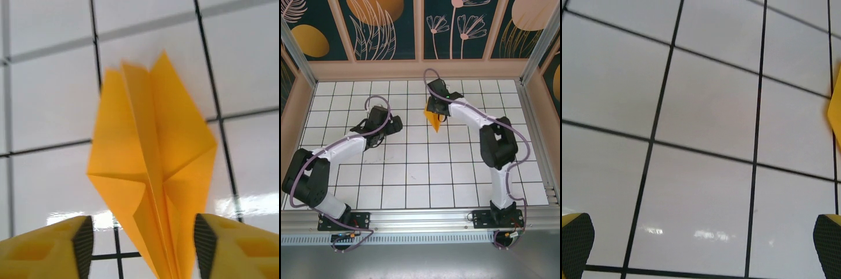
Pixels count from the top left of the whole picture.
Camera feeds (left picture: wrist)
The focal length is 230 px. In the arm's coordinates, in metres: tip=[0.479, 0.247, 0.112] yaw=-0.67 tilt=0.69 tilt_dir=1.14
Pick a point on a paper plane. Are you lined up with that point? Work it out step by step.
Paper plane: at (150, 169)
Going straight down, the gripper lands at: (164, 209)
Gap right in the picture ~ -0.009 m
Gap up in the picture ~ 0.030 m
Picture right, in the arm's axes = (cos(yaw), sin(yaw)) = (cos(-0.67), sin(-0.67)) = (0.784, -0.621)
Picture up, in the arm's axes = (-sin(yaw), cos(yaw)) = (0.621, 0.784)
Move = gap right * picture right + gap up * picture up = -0.009 * (0.784, -0.621) + 0.030 * (0.621, 0.784) = (0.012, 0.029) m
Goal = tip + move = (0.479, 0.247) + (0.012, 0.029) = (0.491, 0.276) m
Distance to move = sqrt(0.012**2 + 0.029**2) = 0.031 m
Lined up (within 0.02 m)? 0.031 >= 0.02, so no
